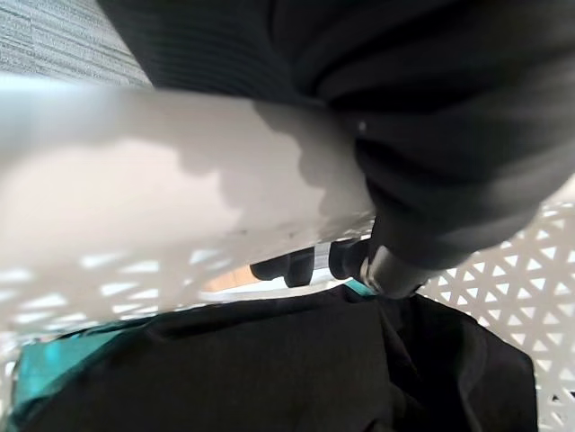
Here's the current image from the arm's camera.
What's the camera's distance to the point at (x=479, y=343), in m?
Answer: Maybe 0.148 m.
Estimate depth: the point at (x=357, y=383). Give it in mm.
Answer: 123 mm.
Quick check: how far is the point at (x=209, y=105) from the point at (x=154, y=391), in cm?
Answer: Estimated: 10.7 cm.
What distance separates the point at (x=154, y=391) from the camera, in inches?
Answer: The point at (x=154, y=391) sits about 4.2 in away.
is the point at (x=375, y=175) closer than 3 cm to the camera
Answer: No.
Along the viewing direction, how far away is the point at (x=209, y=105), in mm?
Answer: Close to 56 mm.
